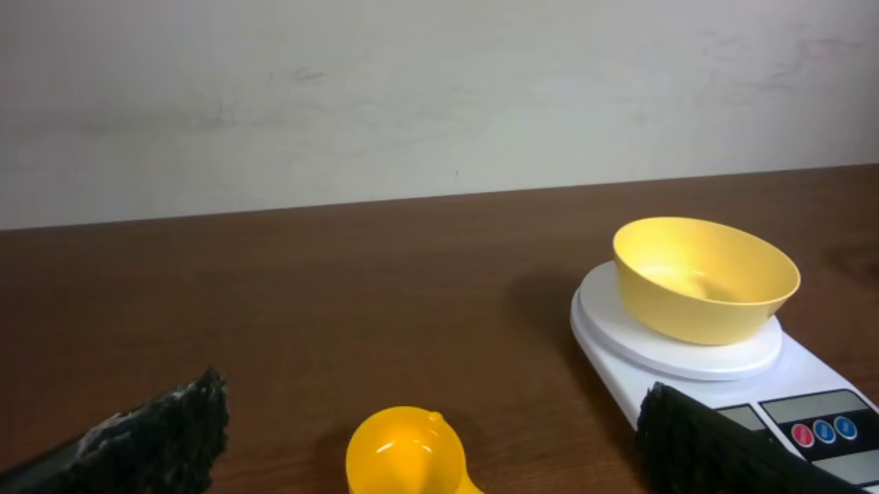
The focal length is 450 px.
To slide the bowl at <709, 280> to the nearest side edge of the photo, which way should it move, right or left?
right
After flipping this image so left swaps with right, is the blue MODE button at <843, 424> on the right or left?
left
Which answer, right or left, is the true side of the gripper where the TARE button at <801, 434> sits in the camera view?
right
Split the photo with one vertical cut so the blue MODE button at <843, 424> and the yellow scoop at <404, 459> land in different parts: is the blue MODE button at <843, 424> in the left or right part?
right
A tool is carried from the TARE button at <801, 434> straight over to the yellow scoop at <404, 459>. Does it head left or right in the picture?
left
